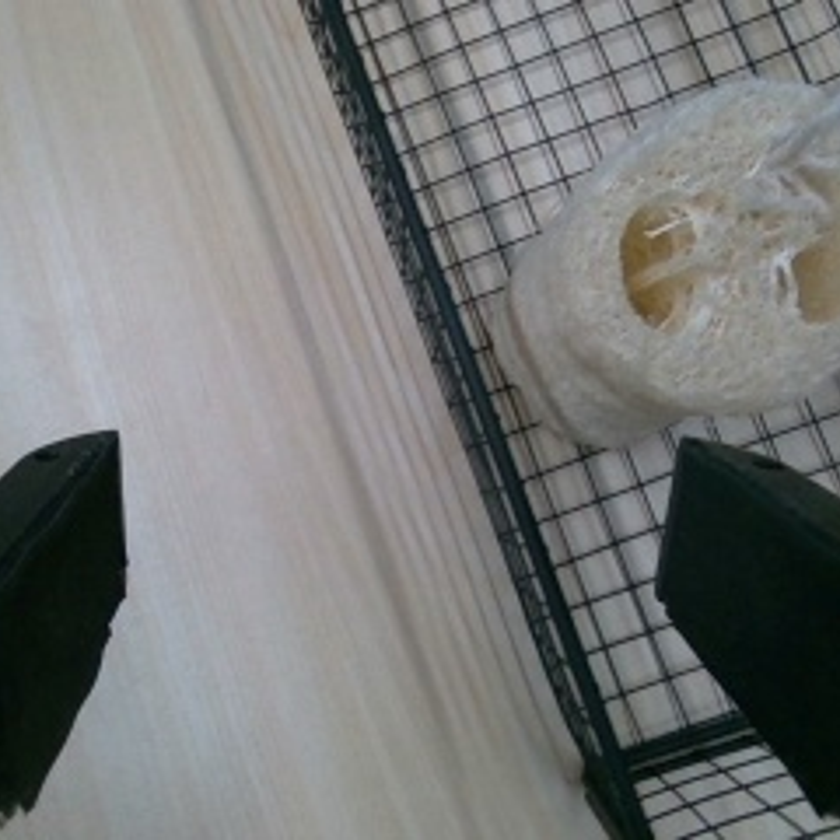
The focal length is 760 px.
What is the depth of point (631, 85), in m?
0.228
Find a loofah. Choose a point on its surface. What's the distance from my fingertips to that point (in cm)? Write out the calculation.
Where the fingertips would meet: pixel (376, 478), depth ≈ 11.2 cm
Loofah: pixel (712, 281), depth ≈ 14.4 cm
Forward = object depth - fingertip depth = 14.4 - 11.2 = 3.2 cm
Right of the fingertips ≈ 6.7 cm
Down from the fingertips ≈ -3.5 cm
Total distance = √(forward² + right² + down²) = √(3.2² + 6.7² + (-3.5)²) = 8.2 cm
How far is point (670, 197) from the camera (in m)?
0.144
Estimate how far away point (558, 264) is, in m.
0.151
